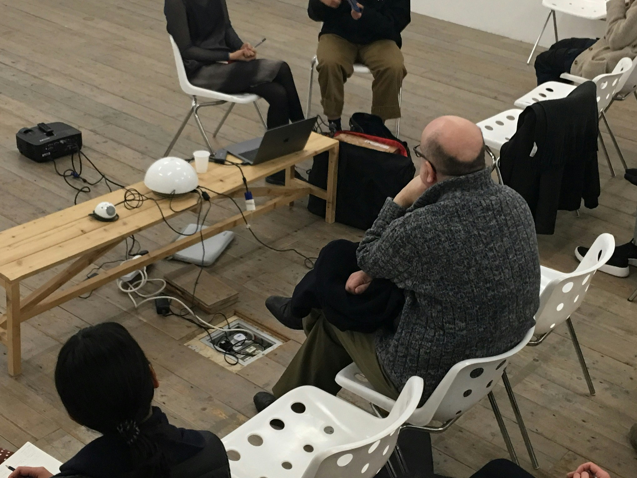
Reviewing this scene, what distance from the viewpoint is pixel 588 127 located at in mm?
4389

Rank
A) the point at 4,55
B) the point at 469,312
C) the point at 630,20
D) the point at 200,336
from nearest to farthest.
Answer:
the point at 469,312
the point at 200,336
the point at 630,20
the point at 4,55

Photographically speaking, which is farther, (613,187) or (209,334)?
(613,187)

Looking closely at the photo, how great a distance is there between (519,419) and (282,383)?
0.79 m

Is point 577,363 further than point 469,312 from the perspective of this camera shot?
Yes

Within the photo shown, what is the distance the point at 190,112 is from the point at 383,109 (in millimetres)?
1128

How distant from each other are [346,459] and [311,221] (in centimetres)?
261

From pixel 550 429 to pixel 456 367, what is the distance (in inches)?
40.8

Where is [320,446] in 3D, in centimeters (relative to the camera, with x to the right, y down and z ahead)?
(0, 56, 270)

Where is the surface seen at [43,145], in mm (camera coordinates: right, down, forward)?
(-1367, -464, 4963)

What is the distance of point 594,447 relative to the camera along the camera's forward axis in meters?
3.44

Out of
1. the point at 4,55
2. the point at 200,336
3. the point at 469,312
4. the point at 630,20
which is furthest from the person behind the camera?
the point at 4,55

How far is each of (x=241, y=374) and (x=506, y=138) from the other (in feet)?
6.07

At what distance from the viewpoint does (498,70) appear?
699 centimetres

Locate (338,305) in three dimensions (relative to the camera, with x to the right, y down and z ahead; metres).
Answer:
(0.06, 0.19, 2.92)

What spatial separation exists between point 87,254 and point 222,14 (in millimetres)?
2020

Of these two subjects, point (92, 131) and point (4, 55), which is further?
point (4, 55)

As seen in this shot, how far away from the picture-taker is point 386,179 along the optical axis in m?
4.62

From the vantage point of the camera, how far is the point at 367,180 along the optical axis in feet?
15.2

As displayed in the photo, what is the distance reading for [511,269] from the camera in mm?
2714

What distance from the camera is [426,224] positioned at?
2.67 metres

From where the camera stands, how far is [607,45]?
5323 mm

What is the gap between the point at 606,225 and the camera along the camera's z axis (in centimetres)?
500
